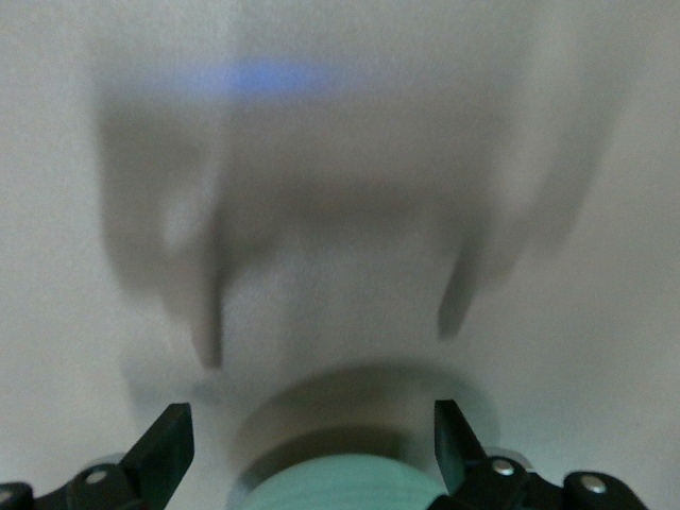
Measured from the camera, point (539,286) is 162 mm away.
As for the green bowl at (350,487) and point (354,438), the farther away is point (354,438).
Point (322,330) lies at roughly 161 mm from the camera.
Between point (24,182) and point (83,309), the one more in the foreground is point (24,182).
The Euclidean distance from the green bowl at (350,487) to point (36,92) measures 169 mm.
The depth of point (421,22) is 112 mm.
